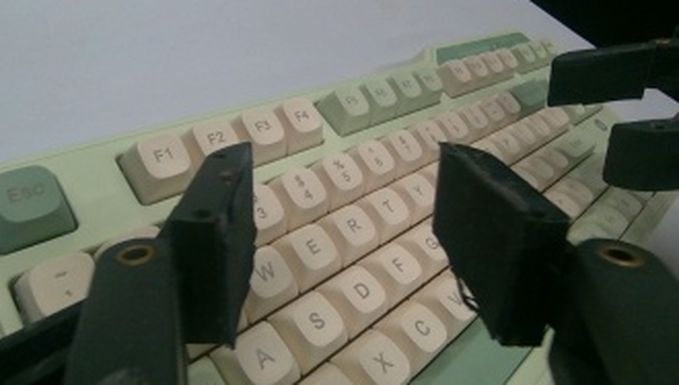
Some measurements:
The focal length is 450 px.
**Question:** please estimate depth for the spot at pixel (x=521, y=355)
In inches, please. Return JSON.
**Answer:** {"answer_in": 6.0}

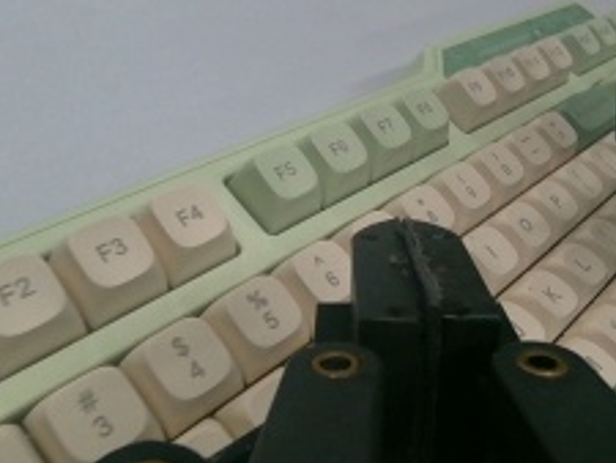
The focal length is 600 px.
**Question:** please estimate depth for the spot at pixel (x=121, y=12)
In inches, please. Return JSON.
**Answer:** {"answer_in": 9.4}

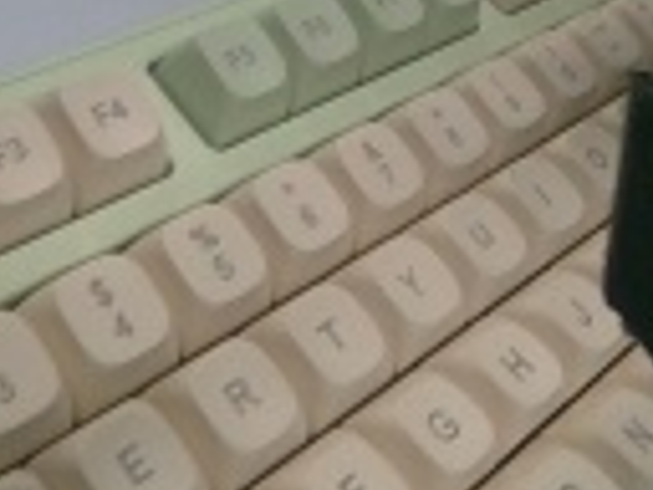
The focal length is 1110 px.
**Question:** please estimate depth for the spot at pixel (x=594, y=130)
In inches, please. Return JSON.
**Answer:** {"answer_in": 8.6}

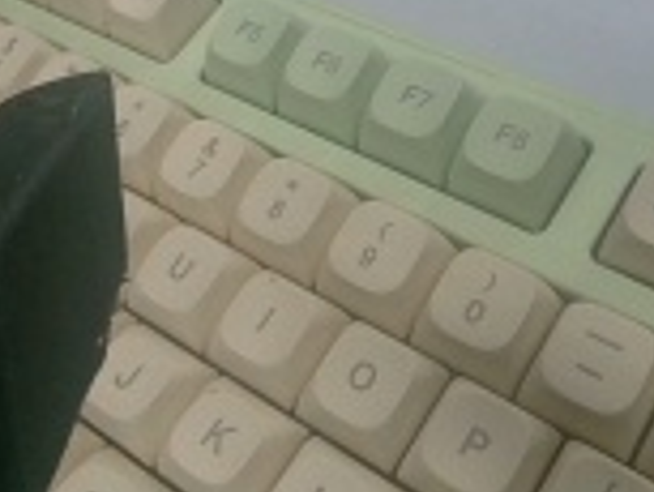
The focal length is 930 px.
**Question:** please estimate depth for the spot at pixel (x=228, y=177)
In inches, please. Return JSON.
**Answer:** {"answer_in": 6.4}

